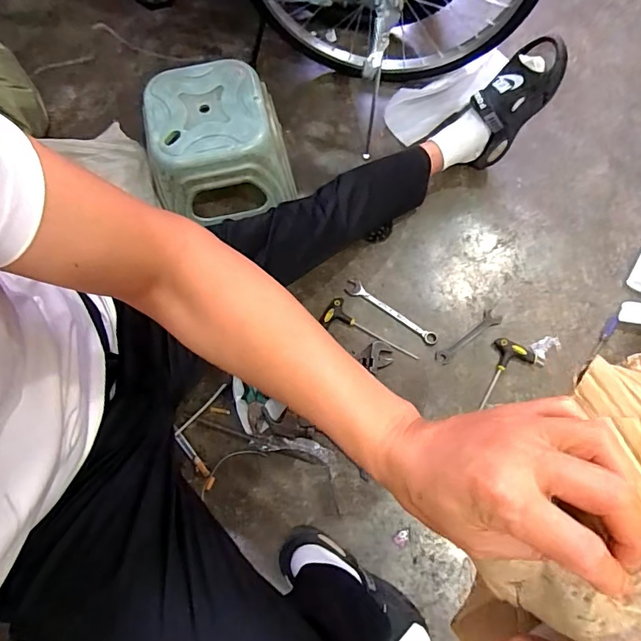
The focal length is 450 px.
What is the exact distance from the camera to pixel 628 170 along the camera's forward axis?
3.302ft

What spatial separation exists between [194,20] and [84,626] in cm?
126.9

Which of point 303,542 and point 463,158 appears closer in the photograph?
point 303,542

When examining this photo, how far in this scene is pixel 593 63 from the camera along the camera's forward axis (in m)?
1.092

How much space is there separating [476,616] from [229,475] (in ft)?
1.939

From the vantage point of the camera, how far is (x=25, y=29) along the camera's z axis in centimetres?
117.1

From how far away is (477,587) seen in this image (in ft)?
1.131

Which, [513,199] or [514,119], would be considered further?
[513,199]

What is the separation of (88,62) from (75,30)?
0.096m

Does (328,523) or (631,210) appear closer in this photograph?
(328,523)

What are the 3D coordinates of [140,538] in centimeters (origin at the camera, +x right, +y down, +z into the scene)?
(-16.2, 19.6, 40.6)

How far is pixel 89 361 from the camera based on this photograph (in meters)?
0.402

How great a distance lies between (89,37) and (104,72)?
4.16 inches

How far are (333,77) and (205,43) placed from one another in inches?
13.65

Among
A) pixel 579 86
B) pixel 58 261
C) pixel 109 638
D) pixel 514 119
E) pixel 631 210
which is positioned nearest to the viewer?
pixel 58 261

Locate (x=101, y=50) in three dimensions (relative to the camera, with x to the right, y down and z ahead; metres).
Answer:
(-0.542, -0.668, 1.117)

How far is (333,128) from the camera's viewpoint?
1052 millimetres

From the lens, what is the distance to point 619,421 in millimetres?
282

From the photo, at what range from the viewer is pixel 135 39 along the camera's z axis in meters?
1.132

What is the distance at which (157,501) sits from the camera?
0.430 m

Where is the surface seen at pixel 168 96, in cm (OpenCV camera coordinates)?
(-27.5, -40.4, 81.4)

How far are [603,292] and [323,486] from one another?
27.19 inches

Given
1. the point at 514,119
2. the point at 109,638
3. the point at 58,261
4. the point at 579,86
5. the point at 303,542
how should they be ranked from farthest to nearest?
the point at 579,86 → the point at 514,119 → the point at 303,542 → the point at 109,638 → the point at 58,261
